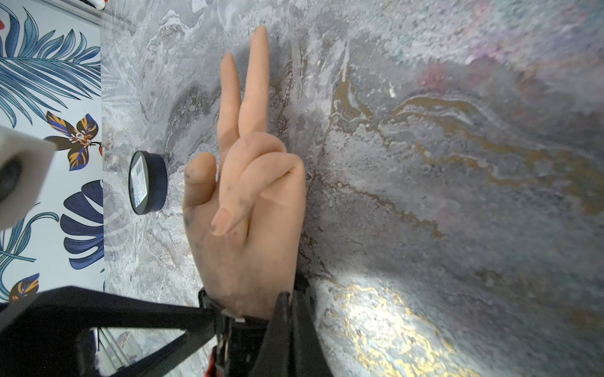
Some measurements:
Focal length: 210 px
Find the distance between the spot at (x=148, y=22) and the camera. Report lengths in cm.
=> Approx. 32 centimetres
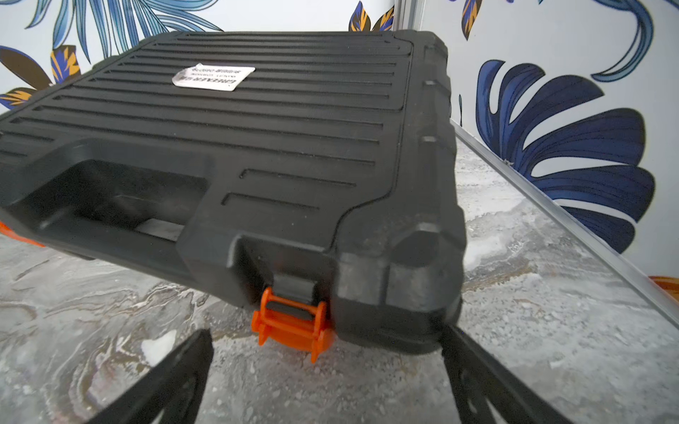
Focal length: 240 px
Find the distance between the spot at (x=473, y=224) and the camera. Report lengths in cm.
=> Approx. 20 centimetres
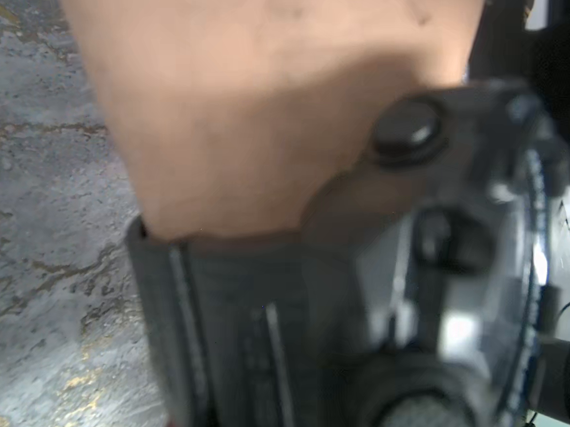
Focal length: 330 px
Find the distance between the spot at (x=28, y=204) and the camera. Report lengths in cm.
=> Approx. 13 centimetres
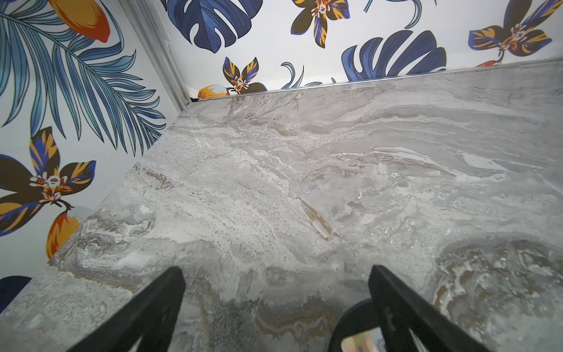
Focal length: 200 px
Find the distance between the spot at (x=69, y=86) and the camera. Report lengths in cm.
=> Approx. 28 centimetres
